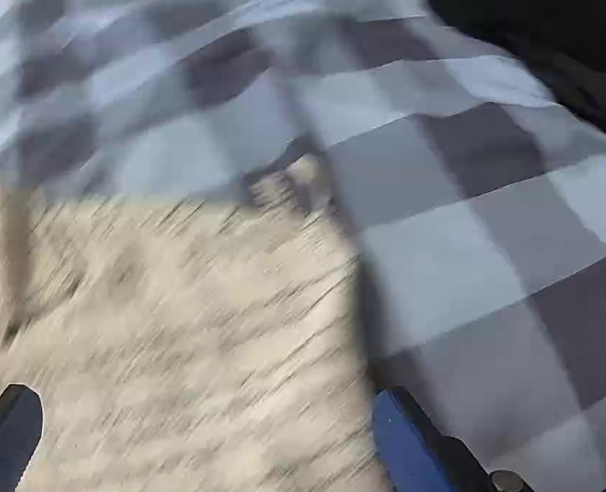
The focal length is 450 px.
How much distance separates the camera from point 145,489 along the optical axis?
0.169 meters

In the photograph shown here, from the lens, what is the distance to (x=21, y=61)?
0.375 metres

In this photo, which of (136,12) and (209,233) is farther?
(136,12)

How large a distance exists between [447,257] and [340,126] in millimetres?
108

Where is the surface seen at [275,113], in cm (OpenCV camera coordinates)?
(-1.6, -9.0, 29.3)

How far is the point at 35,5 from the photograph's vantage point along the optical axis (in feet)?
1.397

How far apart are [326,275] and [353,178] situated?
0.067 meters

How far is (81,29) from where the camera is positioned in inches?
15.58

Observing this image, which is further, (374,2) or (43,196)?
(374,2)

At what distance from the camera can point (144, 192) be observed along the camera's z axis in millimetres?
265

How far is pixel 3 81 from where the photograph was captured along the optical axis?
361mm

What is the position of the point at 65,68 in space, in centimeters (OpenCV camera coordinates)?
(-21.9, -17.7, 36.2)

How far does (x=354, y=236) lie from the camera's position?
238 millimetres

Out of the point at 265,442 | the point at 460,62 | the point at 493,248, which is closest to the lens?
the point at 265,442

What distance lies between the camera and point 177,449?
7.09 inches

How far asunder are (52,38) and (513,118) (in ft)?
1.471

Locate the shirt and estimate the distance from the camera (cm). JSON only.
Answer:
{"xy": [178, 428], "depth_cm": 18.6}

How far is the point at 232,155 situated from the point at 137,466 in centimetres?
19.0

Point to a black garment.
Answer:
(590,45)
